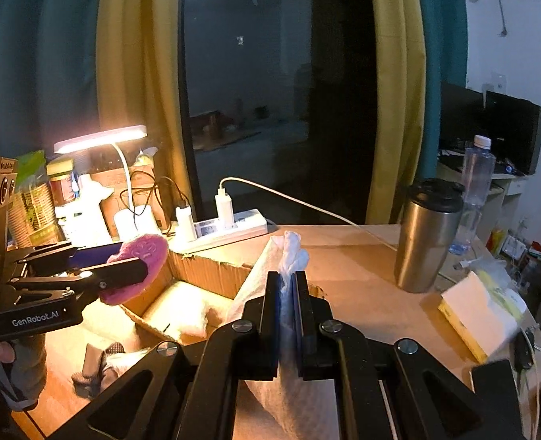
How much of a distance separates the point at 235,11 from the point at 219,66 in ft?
0.85

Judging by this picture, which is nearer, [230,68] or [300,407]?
[300,407]

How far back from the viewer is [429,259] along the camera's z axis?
0.29m

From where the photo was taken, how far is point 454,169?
32.14 inches

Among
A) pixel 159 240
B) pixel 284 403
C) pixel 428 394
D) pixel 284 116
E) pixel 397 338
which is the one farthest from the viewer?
pixel 284 116

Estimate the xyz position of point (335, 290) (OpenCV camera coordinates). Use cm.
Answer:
(10.0, 11.0, 35.9)

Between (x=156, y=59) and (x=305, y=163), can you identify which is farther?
(x=305, y=163)

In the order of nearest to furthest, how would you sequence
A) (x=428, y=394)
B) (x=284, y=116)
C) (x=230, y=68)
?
(x=428, y=394) → (x=230, y=68) → (x=284, y=116)

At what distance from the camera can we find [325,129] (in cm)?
89.2

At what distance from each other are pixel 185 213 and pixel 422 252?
398 mm

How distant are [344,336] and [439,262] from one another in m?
0.30

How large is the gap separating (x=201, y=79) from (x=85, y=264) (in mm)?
785

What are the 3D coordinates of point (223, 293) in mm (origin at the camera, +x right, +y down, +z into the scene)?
(-72, 112, 356)

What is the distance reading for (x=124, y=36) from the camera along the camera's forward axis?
388mm

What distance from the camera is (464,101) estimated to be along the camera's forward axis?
36.60 inches

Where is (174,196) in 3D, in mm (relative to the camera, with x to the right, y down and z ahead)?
(-246, -59, 592)

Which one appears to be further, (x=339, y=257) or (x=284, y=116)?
(x=284, y=116)

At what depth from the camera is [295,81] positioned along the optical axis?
819 millimetres

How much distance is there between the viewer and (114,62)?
0.41 meters

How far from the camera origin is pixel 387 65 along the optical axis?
0.64 meters

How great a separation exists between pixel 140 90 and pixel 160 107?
0.11 meters

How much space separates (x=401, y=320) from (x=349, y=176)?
76.8 cm

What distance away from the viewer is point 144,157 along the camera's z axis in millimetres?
481
